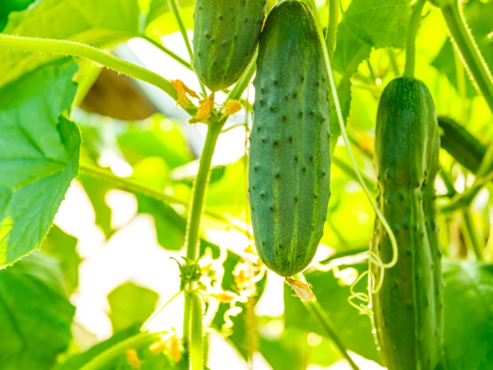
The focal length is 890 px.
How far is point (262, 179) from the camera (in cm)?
37.9
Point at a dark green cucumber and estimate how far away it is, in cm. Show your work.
Position in the image: (461, 144)
Opposite edges: (438, 117), (479, 167)
Size in the image = √((479 − 438)² + (167 − 117)²) = 65 px
Actual size ≈ 3.6 cm
Distance = focal length × actual size / size in the image = 890 × 3.6 / 65 = 49.3 cm
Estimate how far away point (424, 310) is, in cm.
41.9
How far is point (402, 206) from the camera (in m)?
0.424
